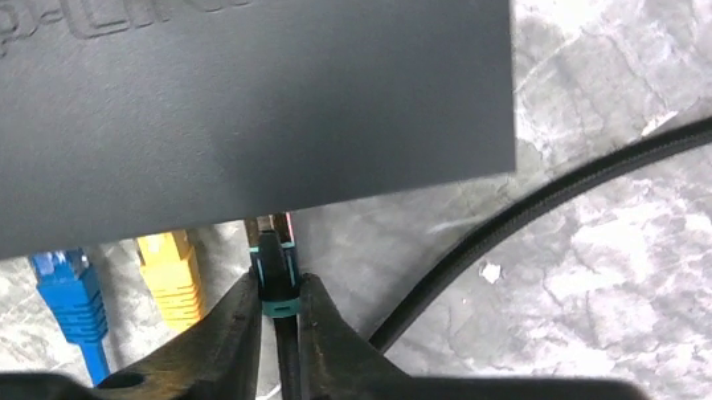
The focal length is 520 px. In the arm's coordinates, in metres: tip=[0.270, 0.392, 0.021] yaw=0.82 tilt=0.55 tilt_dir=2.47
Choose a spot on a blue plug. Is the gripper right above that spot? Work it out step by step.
Blue plug: at (68, 282)
Spot straight below the gripper: (280, 287)
Offset right in the picture: about -0.056 m
Offset up in the picture: about 0.007 m
Picture right, in the arm's axes = (cos(yaw), sin(yaw)) = (cos(0.82), sin(0.82)) = (0.682, 0.731)
Picture up, in the arm's axes = (-sin(yaw), cos(yaw)) = (-0.731, 0.682)
Move = offset right * picture right + offset up * picture up = -0.056 * (0.682, 0.731) + 0.007 * (-0.731, 0.682) = (-0.043, -0.036) m
Target = tip + move = (0.270, 0.392) + (-0.043, -0.036) = (0.227, 0.356) m
Distance to move = sqrt((-0.043)^2 + (-0.036)^2) = 0.056 m
Lined up (within 0.02 m)? 0.056 >= 0.02, so no
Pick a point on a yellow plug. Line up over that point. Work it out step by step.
Yellow plug: at (171, 280)
Spot straight below the gripper: (280, 287)
Offset right in the picture: about -0.027 m
Offset up in the picture: about 0.008 m
Picture right, in the arm's axes = (cos(yaw), sin(yaw)) = (cos(0.82), sin(0.82)) = (0.682, 0.731)
Picture up, in the arm's axes = (-sin(yaw), cos(yaw)) = (-0.731, 0.682)
Move = offset right * picture right + offset up * picture up = -0.027 * (0.682, 0.731) + 0.008 * (-0.731, 0.682) = (-0.024, -0.014) m
Target = tip + move = (0.270, 0.392) + (-0.024, -0.014) = (0.246, 0.378) m
Distance to move = sqrt((-0.024)^2 + (-0.014)^2) = 0.028 m
Lined up before moving (within 0.02 m)? 0.028 >= 0.02, so no
